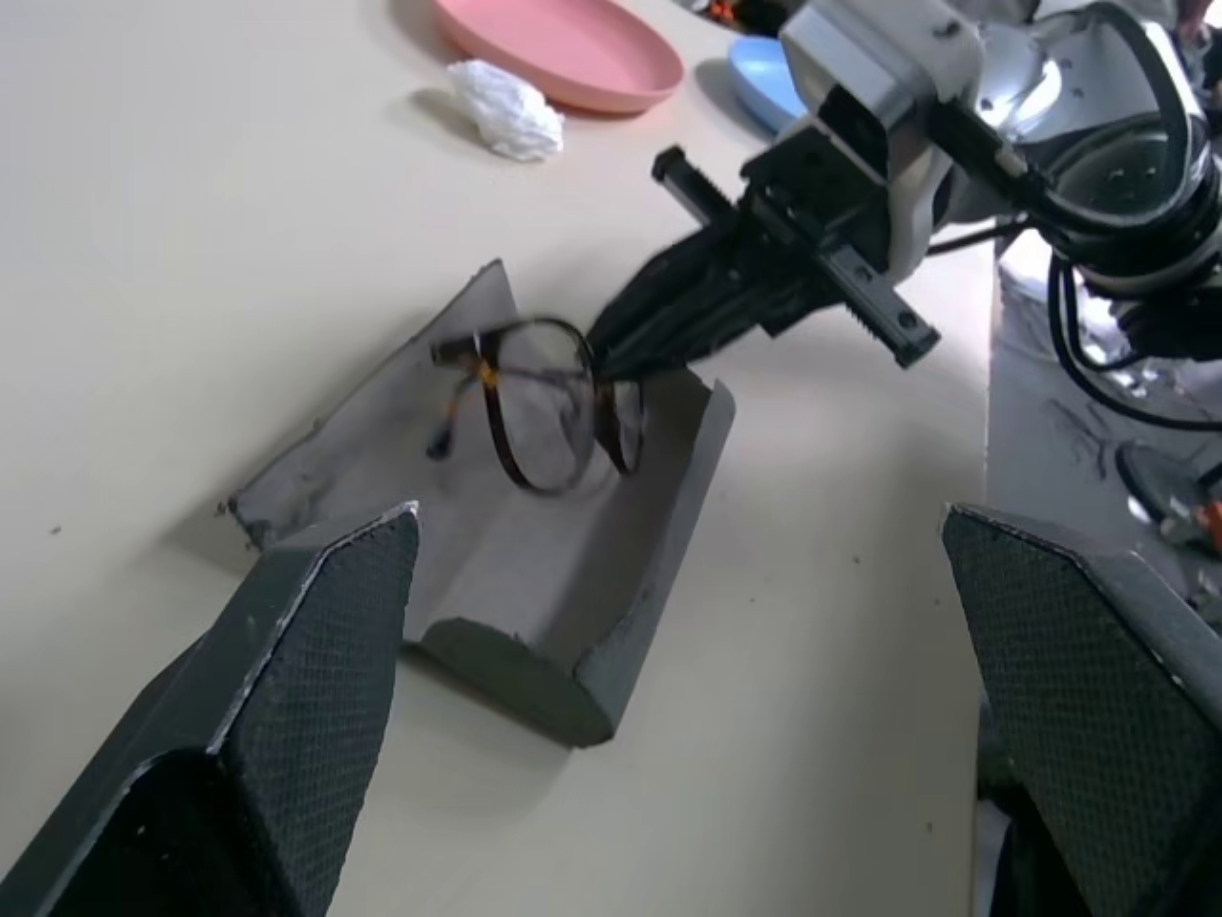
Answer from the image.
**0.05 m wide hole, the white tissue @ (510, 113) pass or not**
Yep

